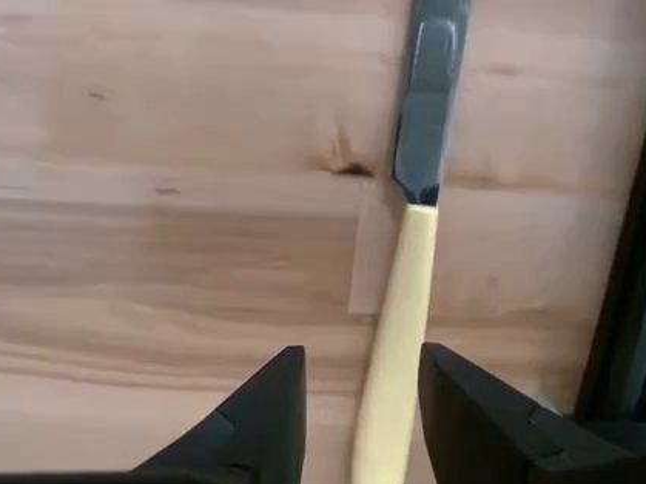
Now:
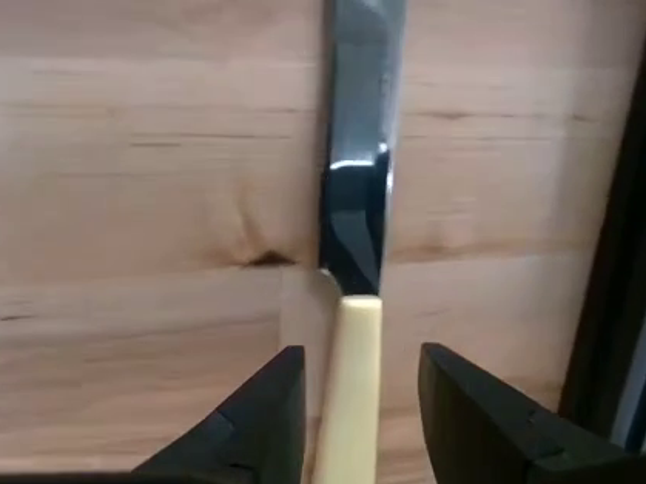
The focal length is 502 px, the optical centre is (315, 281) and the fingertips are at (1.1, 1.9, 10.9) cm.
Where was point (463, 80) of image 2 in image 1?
[520, 45]
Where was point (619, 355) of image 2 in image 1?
[642, 291]
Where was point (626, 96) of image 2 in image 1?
out of view
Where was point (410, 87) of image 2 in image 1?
[475, 45]
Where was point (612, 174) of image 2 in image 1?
[644, 132]
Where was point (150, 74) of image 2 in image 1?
[288, 20]
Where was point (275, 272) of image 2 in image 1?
[357, 181]
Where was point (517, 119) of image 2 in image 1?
[564, 79]
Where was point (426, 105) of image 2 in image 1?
[488, 61]
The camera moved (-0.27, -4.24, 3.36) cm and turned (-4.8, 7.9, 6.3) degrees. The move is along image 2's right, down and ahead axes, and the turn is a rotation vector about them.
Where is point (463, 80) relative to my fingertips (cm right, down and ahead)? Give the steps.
Match in image 1: (520, 45)
Lens distortion: small
Corrected for the turn = (520, 45) rotated by (4.8, -7.9, -6.3) degrees = (421, -15)
Shift in y = -15 − 80 = -95 px
Pixels from centre = -15 − 281 = -296 px
Depth = (focal length × move down − pixels from centre × move ahead) / shift = (502 × (-4.24) − (-296) × 3.36) / (-95) = (-2128.48 − (-994.56)) / (-95) = -1133.92 / (-95) = 11.9 cm
Right of the camera = (x − centre x) × depth / focal length = (463 − 315) × 11.9 / 502 = 3.5 cm
Down from the camera = (y − centre y) × depth / focal length = (80 − 281) × 11.9 / 502 = -4.8 cm
Offset = (right, down, depth) − fingertips = (3.5, -4.8, 11.9) − (1.1, 1.9, 10.9) = (2.4, -6.7, 1.0) cm
Is that point where the fingertips would close? no
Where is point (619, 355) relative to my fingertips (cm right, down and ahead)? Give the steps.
Match in image 1: (642, 291)
Lens distortion: small
Corrected for the turn = (642, 291) rotated by (4.8, -7.9, -6.3) degrees = (549, 220)
Shift in y = 220 − 355 = -135 px
Pixels from centre = 220 − 281 = -61 px
Depth = (focal length × move down − pixels from centre × move ahead) / shift = (502 × (-4.24) − (-61) × 3.36) / (-135) = (-2128.48 − (-204.96)) / (-135) = -1923.52 / (-135) = 14.2 cm
Right of the camera = (x − centre x) × depth / focal length = (619 − 315) × 14.2 / 502 = 8.6 cm
Down from the camera = (y − centre y) × depth / focal length = (355 − 281) × 14.2 / 502 = 2.1 cm
Offset = (right, down, depth) − fingertips = (8.6, 2.1, 14.2) − (1.1, 1.9, 10.9) = (7.5, 0.2, 3.3) cm
Is that point where the fingertips would close? no
